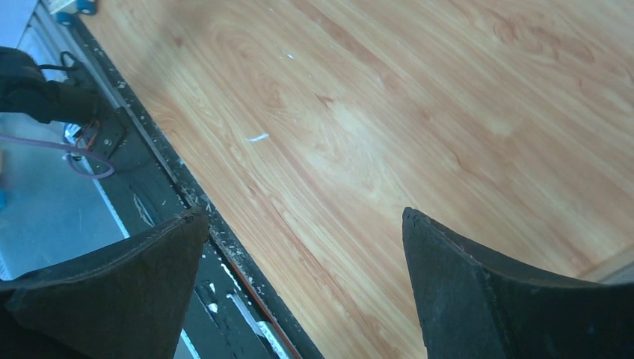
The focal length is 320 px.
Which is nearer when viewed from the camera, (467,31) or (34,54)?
(467,31)

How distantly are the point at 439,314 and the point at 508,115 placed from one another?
0.247m

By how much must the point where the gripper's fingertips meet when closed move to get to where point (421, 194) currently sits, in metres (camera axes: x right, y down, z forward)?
(0.111, -0.001, 0.165)

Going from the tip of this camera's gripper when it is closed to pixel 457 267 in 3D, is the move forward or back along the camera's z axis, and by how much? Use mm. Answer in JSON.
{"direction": "back", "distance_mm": 62}

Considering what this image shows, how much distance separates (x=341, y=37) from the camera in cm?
35.7

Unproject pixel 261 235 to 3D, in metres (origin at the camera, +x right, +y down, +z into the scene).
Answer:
(-0.065, 0.072, 0.397)

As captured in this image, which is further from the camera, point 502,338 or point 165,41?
point 165,41

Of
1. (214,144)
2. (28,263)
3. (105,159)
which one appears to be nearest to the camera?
(214,144)

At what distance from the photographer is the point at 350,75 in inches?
13.82

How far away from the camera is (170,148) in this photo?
47.4 centimetres

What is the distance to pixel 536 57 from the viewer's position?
27.5 centimetres

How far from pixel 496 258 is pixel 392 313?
0.872 ft

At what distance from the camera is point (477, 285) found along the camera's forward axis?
7.7 cm

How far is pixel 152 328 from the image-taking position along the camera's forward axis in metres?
0.100

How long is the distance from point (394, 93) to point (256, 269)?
263 mm

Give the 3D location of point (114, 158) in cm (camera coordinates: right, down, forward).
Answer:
(-32.5, -3.1, 52.0)

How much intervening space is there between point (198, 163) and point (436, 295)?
402mm

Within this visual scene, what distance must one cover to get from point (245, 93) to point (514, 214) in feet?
1.074

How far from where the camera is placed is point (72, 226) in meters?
0.570

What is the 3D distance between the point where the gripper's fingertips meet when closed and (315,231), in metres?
0.219

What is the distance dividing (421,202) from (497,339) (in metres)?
0.254

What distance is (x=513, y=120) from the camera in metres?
0.282

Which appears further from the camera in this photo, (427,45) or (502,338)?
(427,45)

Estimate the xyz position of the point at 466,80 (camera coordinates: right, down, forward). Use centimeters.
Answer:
(14.4, -9.1, 29.9)

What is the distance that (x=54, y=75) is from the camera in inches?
23.72

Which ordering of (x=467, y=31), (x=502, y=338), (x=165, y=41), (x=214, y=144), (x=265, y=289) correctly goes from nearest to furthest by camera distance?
1. (x=502, y=338)
2. (x=467, y=31)
3. (x=265, y=289)
4. (x=214, y=144)
5. (x=165, y=41)

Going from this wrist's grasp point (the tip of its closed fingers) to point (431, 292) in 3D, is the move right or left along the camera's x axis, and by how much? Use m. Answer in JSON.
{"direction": "right", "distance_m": 0.046}
